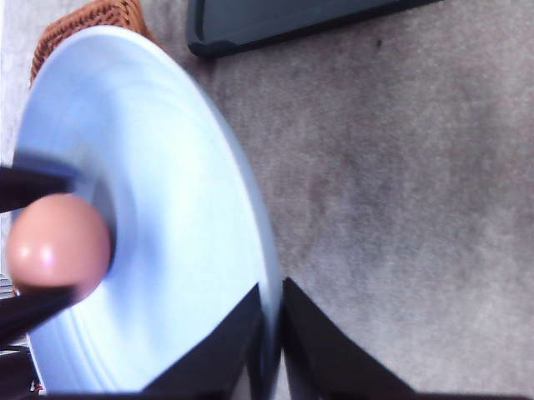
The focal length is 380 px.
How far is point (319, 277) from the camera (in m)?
0.215
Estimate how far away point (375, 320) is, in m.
0.192
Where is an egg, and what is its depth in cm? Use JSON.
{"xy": [58, 246], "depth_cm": 16.6}
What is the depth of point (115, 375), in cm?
18.1
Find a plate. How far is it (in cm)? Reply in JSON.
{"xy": [115, 117], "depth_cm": 17.2}
